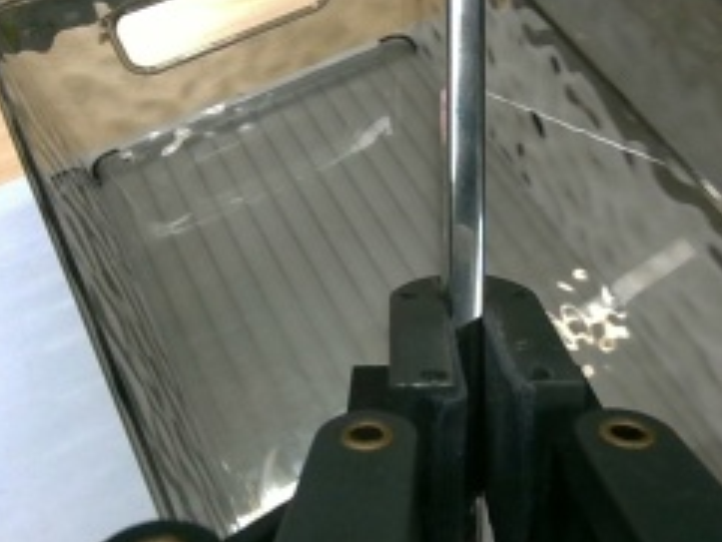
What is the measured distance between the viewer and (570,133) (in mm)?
207

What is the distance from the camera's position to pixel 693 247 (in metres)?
0.176

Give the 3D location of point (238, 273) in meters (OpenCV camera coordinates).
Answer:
(-0.045, 0.001, 0.243)

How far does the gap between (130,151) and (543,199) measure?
16.7 cm

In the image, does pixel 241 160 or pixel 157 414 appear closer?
pixel 157 414

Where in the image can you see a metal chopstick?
[462,118]

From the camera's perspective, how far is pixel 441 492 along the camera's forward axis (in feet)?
0.260

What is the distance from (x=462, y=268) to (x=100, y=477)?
0.158 m

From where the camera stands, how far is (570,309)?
22.7cm

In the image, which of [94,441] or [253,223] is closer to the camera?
[94,441]

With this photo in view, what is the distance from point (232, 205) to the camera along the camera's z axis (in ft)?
0.843

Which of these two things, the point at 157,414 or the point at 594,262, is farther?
the point at 594,262

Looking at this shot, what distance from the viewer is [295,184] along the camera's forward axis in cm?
26.0

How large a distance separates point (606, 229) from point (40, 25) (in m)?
0.196

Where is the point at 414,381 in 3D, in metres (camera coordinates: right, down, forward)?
(0.007, 0.014, 0.081)

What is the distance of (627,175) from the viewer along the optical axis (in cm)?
19.0

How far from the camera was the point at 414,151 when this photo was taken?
0.262 m

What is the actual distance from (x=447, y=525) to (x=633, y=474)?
1.04 inches
